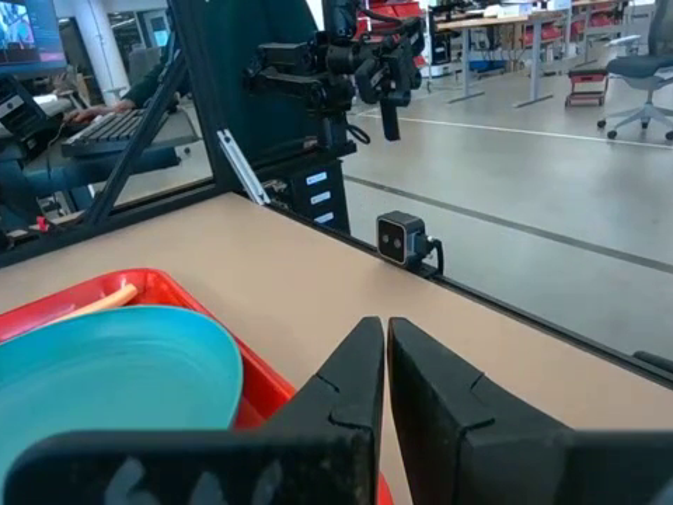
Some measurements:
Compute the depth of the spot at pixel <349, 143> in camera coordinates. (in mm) 917mm from the camera.
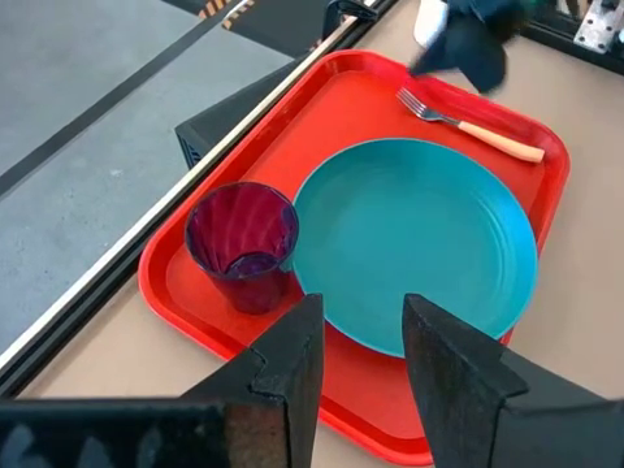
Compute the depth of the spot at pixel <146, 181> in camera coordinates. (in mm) 1636mm from the camera.
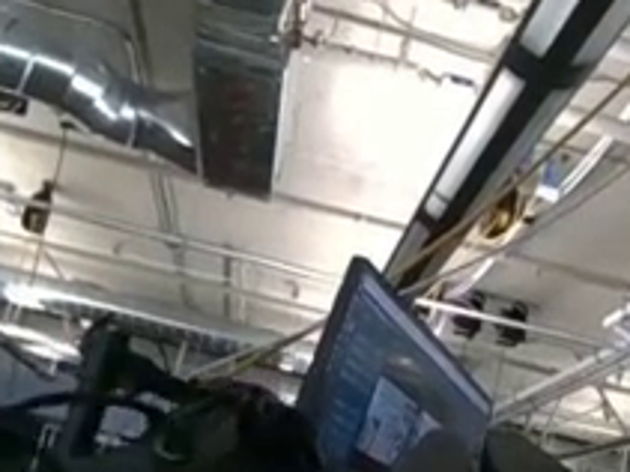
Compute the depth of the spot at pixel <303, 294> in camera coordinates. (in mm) 5525mm from the camera.
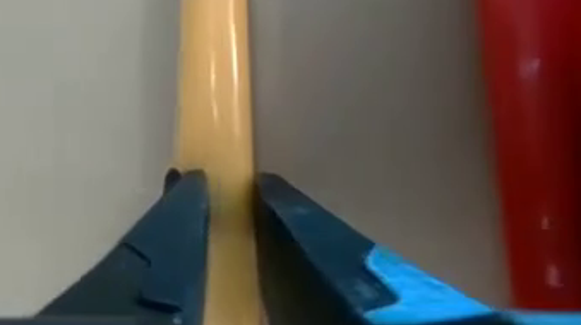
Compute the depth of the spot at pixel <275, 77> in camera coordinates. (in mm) 106mm from the camera.
